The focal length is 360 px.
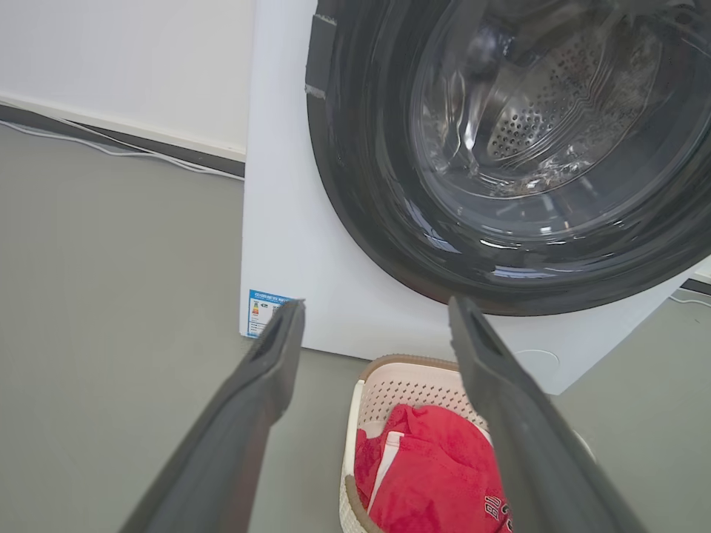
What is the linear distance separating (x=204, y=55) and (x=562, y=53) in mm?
1138

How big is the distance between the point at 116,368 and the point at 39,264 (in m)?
0.322

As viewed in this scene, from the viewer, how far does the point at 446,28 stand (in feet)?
1.138

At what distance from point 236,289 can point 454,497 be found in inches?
23.37

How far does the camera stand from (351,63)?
1.238 ft

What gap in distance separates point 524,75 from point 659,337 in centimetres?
108.5

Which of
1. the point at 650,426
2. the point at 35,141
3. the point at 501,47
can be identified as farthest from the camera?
the point at 35,141

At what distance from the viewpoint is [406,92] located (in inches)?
15.29

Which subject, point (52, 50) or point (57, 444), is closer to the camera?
point (57, 444)

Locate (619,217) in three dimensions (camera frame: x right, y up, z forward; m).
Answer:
(0.351, 0.067, 0.455)

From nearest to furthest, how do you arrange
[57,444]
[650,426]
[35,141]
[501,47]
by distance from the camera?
[501,47], [57,444], [650,426], [35,141]

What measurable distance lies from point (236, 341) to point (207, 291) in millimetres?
156

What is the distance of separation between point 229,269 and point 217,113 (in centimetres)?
70.7

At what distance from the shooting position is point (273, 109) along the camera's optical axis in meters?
0.444

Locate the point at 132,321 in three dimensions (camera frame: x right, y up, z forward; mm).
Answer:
(-419, -104, 703)

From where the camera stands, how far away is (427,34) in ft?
1.144

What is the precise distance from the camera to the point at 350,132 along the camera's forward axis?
1.375ft

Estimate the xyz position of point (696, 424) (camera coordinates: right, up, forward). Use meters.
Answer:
(0.847, -0.393, 0.794)

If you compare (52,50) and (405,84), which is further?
(52,50)

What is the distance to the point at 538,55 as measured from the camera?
38.1 cm

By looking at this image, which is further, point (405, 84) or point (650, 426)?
point (650, 426)

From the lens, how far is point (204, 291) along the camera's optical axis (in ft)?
2.631

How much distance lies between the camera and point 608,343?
1.887ft
